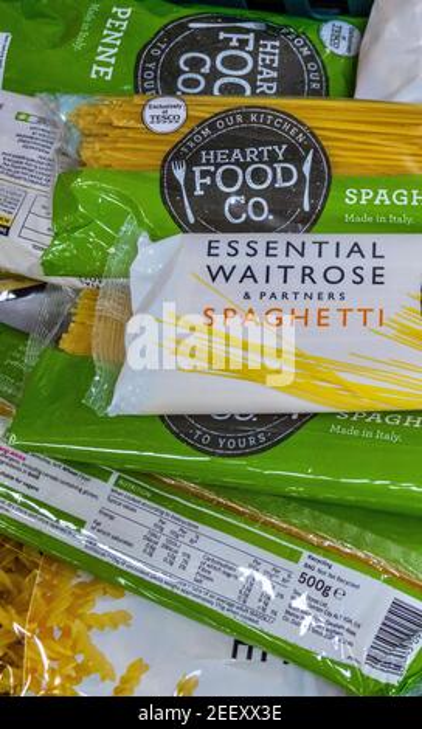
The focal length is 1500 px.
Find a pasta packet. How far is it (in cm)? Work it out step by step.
Location: (140, 649)
Endpoints: (28, 621), (338, 692)
Apparent span = √((338 − 28)² + (692 − 621)²) = 318 px
Actual span ≈ 14.8 cm
Distance = focal length × actual span ÷ apparent span = 1500 × 14.8 ÷ 318 = 69.8 cm
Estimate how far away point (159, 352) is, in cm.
66.8
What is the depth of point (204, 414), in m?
0.676
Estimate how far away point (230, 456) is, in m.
0.672
